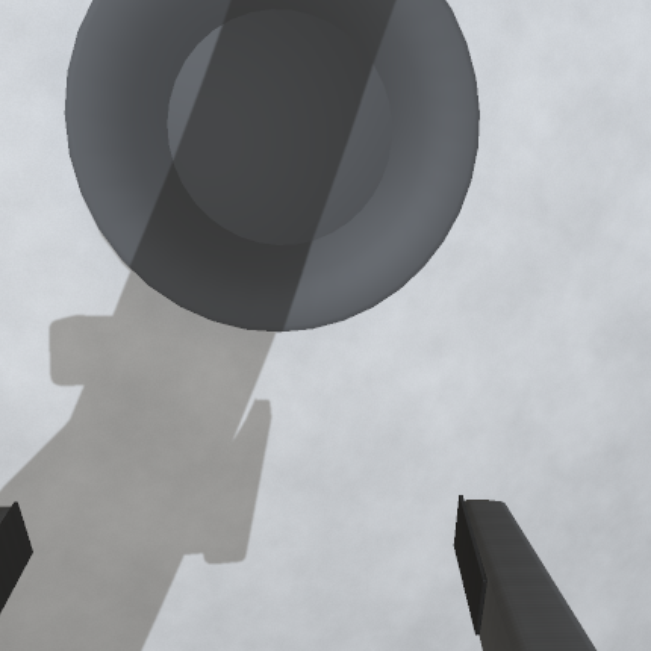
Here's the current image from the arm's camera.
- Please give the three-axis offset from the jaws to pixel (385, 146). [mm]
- 47 mm right, then 15 mm up, then 239 mm forward.
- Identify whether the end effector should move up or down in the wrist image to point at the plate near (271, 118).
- Up.
